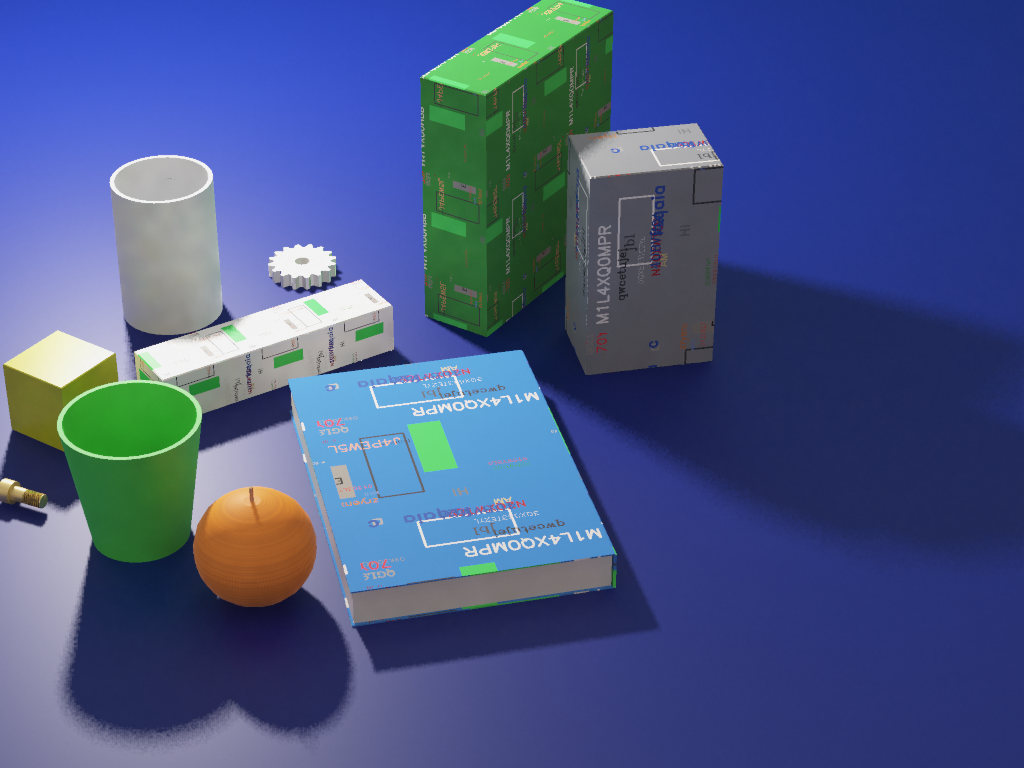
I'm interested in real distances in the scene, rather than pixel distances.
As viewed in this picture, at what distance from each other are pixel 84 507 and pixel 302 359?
0.24 metres

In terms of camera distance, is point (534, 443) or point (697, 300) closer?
point (534, 443)

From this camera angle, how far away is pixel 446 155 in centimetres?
163.0

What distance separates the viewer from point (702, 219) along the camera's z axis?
159.8cm

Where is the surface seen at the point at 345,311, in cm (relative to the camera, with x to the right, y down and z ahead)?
(-11.9, -5.2, 164.9)

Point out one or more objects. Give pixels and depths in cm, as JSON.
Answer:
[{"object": "cup", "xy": [134, 488], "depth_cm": 142.1}, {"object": "book", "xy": [446, 488], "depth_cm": 148.6}]

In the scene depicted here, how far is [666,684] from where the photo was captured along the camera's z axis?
4.479ft

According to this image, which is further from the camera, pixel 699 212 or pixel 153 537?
pixel 699 212

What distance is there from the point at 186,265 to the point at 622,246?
1.046ft

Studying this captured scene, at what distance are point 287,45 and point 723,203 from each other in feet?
1.58

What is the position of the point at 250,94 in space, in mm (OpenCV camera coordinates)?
(-230, -254, 2031)

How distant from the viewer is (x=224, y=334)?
5.322ft

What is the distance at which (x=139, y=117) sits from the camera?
6.537 feet

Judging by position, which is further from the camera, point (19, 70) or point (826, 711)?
point (19, 70)

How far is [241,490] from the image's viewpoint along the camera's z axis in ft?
4.64

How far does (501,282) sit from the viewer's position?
1.68m

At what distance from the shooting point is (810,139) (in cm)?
196.0

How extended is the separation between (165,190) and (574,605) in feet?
1.62
